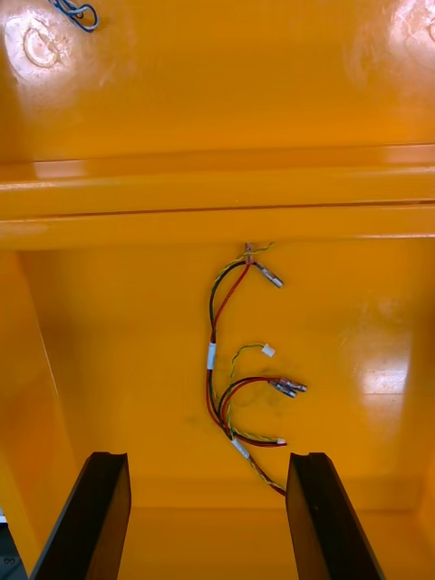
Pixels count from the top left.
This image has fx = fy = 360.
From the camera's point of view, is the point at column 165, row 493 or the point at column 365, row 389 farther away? the point at column 165, row 493
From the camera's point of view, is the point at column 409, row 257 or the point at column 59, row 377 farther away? the point at column 59, row 377
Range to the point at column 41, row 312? approx. 0.247 m
